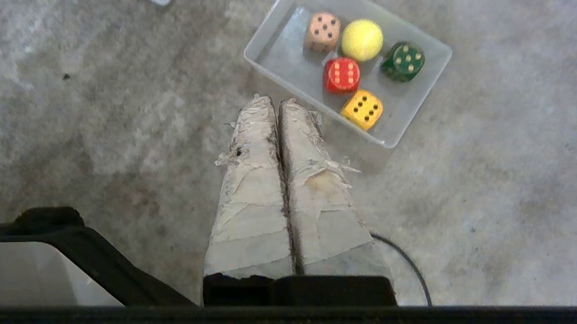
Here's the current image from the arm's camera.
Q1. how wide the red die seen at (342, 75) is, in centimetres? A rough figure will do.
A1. 6 cm

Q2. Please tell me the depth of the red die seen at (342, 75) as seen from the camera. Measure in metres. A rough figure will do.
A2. 0.53 m

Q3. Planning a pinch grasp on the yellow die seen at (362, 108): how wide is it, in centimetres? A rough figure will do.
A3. 5 cm

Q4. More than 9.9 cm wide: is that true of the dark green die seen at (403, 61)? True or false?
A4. false

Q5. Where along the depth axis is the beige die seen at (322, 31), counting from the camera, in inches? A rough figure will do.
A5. 21 in

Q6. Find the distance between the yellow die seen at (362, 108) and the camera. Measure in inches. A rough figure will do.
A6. 21 in

